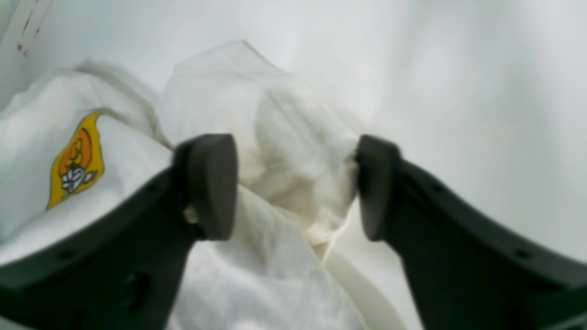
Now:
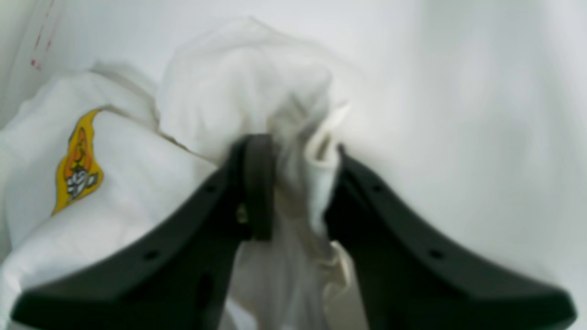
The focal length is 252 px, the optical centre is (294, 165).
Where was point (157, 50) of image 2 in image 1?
[155, 60]
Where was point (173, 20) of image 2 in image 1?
[172, 34]
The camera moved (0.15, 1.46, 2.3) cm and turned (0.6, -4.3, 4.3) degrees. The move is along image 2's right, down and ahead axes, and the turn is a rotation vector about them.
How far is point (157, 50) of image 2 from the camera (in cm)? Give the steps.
Same point in image 1: (155, 60)
Lens distortion: small
Without the rotation = (155, 60) rotated by (-0.6, 4.3, -4.3) degrees = (172, 77)
Parallax in y = 77 - 50 = 27 px
Pixels from centre = 77 - 165 = -88 px
Depth = (focal length * move down - pixels from centre * move ahead) / parallax = (252 * 1.46 - (-88) * 2.3) / 27 = (367.92 - (-202.4)) / 27 = 570.32 / 27 = 21.1 cm
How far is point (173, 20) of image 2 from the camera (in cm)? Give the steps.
Same point in image 1: (172, 34)
Lens distortion: small
Without the rotation = (172, 34) rotated by (-0.6, 4.3, -4.3) degrees = (186, 50)
Parallax in y = 50 - 20 = 30 px
Pixels from centre = 50 - 165 = -115 px
Depth = (focal length * move down - pixels from centre * move ahead) / parallax = (252 * 1.46 - (-115) * 2.3) / 30 = (367.92 - (-264.5)) / 30 = 632.42 / 30 = 21.1 cm
